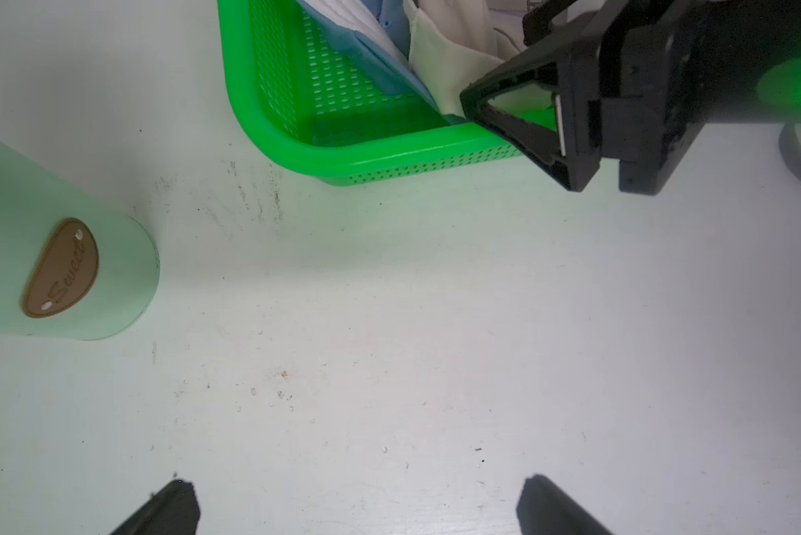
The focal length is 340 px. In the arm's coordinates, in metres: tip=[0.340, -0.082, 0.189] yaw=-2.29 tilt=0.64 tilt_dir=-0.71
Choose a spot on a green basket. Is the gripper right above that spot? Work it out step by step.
Green basket: at (316, 115)
Going straight down, the gripper lands at: (360, 409)
Gap right in the image: about -0.037 m
Gap up in the image: about 0.240 m
Image right, in the arm's axes = (cos(yaw), sin(yaw)) = (cos(-2.29), sin(-2.29)) = (-0.659, -0.752)
Image up, in the arm's axes = (-sin(yaw), cos(yaw)) = (0.752, -0.659)
Move = gap right * image right + gap up * image up = -0.037 * (-0.659, -0.752) + 0.240 * (0.752, -0.659) = (0.205, -0.130) m
Goal = tip + move = (0.340, -0.082) + (0.205, -0.130) = (0.545, -0.212) m
Length of the move = sqrt(0.205^2 + (-0.130)^2) = 0.243 m
Lined up (within 0.02 m)? 0.243 >= 0.02, so no
